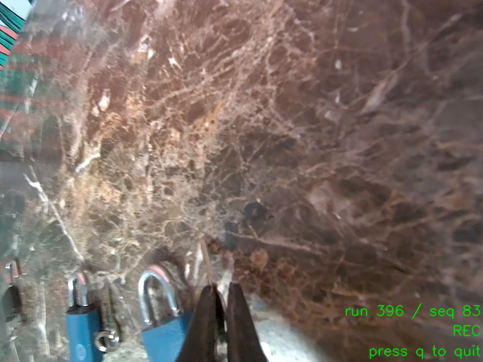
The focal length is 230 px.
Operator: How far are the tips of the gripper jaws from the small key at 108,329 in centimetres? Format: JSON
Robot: {"value_cm": 12.6}
